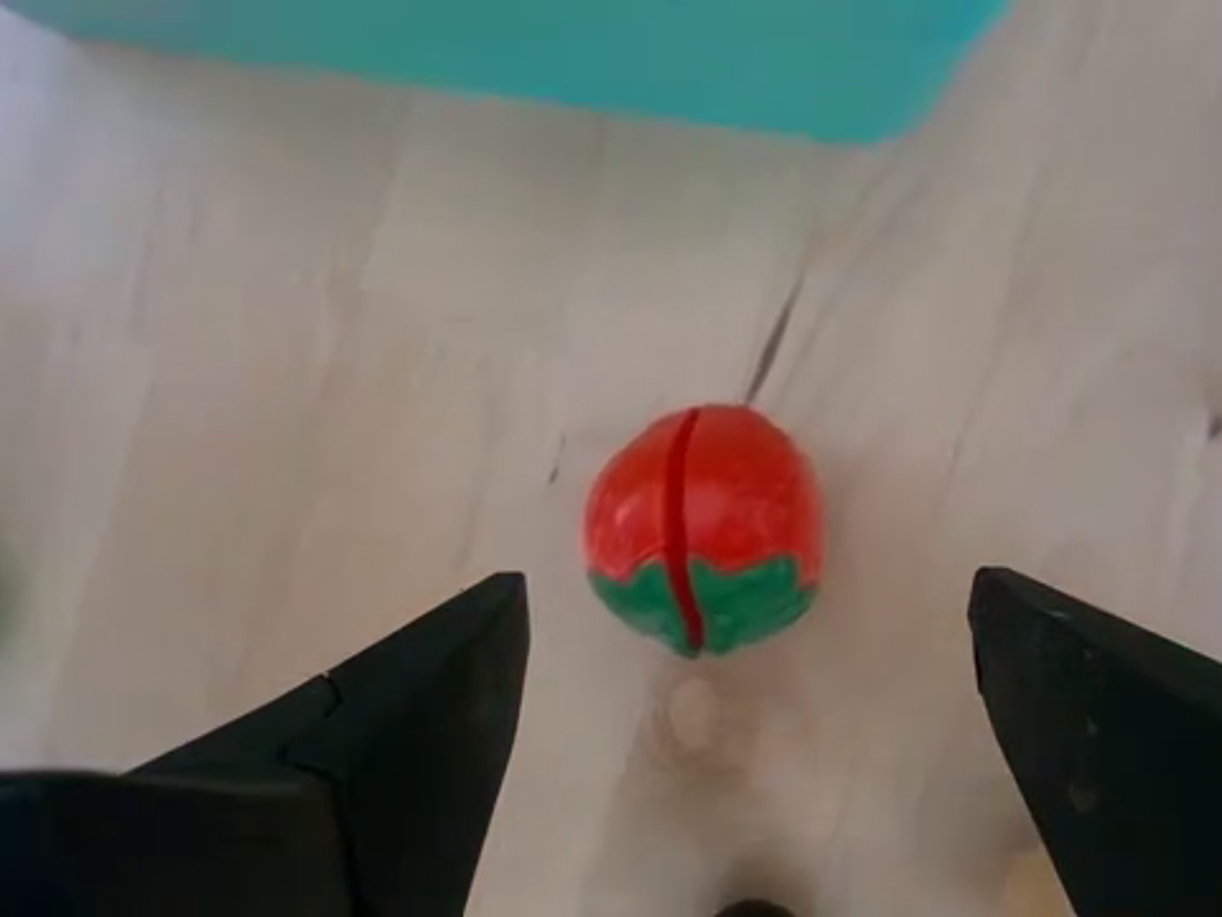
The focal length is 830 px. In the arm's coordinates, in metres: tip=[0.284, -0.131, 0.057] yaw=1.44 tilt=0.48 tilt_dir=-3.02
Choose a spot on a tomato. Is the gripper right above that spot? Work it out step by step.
Tomato: pixel (701, 528)
Going straight down, the gripper lands at: (735, 604)
Error right in the picture ≈ -0.006 m
Error up in the picture ≈ 0.011 m
Picture right, in the arm's axes = (cos(yaw), sin(yaw)) = (cos(1.44), sin(1.44)) = (0.130, 0.991)
Picture up, in the arm's axes = (-sin(yaw), cos(yaw)) = (-0.991, 0.130)
Move = error right × picture right + error up × picture up = -0.006 × (0.130, 0.991) + 0.011 × (-0.991, 0.130) = (-0.012, -0.005) m
Target = tip + move = (0.284, -0.131) + (-0.012, -0.005) = (0.272, -0.136) m
Length of the move = √((-0.012)² + (-0.005)²) = 0.013 m
Lined up (within 0.02 m)? 0.013 < 0.02, so yes
